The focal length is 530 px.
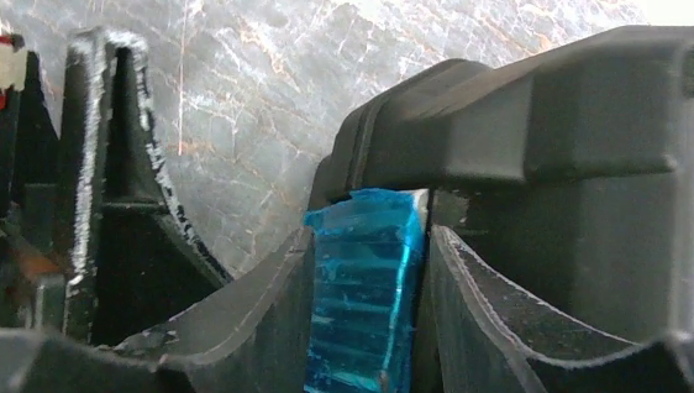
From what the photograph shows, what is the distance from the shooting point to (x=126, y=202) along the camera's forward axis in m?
0.123

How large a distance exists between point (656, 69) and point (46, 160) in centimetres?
19.3

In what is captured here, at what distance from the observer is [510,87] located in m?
0.170

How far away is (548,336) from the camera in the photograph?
7.3 cm

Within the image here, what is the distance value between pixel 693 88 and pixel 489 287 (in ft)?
0.287

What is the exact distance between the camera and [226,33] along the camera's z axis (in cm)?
28.7

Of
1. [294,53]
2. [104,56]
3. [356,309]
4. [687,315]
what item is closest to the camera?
[104,56]

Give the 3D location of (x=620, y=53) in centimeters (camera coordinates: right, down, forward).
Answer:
(7.9, -4.1, 14.7)

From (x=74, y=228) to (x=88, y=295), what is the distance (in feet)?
0.046

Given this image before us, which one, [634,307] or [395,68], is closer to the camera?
[634,307]

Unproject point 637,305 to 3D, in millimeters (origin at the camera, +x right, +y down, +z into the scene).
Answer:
(75, 28, 133)

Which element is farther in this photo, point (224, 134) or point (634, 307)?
point (224, 134)

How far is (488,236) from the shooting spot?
0.169 meters

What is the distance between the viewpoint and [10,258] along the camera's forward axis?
0.389 ft

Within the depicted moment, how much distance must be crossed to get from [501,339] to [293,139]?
0.238m

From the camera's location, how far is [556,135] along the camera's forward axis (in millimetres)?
157

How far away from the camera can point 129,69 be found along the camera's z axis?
0.112 metres

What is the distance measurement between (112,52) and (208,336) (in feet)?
0.208

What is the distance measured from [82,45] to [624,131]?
135 millimetres

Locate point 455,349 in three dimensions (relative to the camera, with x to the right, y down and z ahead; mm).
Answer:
(21, 29, 102)

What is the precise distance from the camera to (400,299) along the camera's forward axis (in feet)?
0.563

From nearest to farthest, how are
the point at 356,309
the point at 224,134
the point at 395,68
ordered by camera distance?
the point at 356,309
the point at 224,134
the point at 395,68

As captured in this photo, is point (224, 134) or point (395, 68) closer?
point (224, 134)
